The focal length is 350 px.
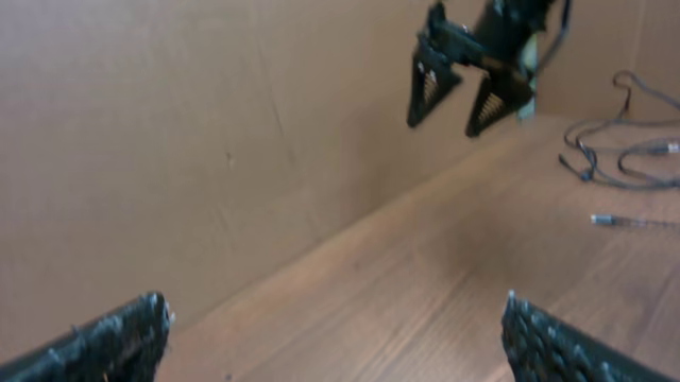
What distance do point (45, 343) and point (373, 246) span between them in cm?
50.4

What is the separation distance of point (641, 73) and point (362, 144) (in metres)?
0.641

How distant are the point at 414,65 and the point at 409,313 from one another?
328mm

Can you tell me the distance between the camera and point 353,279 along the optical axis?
0.571 m

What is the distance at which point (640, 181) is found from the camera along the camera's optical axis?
0.615 m

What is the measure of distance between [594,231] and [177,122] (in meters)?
0.651

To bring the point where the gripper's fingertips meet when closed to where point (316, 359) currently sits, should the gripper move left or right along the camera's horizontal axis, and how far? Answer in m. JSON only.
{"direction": "left", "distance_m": 0.033}

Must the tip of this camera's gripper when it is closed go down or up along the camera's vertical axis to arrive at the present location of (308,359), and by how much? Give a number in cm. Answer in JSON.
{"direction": "down", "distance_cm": 19.0}

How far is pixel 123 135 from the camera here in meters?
0.458

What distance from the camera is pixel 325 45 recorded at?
58.6 cm

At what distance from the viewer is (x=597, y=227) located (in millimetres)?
544

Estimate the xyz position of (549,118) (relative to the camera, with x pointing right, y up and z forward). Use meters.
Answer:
(0.570, 0.200, 0.939)

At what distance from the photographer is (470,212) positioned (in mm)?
655

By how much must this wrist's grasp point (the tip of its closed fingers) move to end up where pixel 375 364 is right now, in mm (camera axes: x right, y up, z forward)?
(43, -182, 333)

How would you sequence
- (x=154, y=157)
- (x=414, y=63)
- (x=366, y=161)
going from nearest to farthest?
(x=414, y=63) → (x=154, y=157) → (x=366, y=161)

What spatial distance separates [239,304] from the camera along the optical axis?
1.911 ft

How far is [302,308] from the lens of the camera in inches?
21.34

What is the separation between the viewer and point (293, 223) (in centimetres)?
64.0

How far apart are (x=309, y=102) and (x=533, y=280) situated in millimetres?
445

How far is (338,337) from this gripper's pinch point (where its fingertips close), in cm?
41.7

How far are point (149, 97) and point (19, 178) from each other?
17.7 cm

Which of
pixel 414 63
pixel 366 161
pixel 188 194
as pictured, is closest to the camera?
pixel 414 63

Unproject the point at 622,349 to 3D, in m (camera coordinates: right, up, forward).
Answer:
(0.308, -0.174, 0.376)

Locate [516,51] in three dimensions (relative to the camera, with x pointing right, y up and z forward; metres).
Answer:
(0.175, 0.140, 0.342)

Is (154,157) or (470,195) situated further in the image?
(470,195)

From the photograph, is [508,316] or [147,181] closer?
[508,316]

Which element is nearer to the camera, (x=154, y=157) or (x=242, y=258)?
(x=154, y=157)
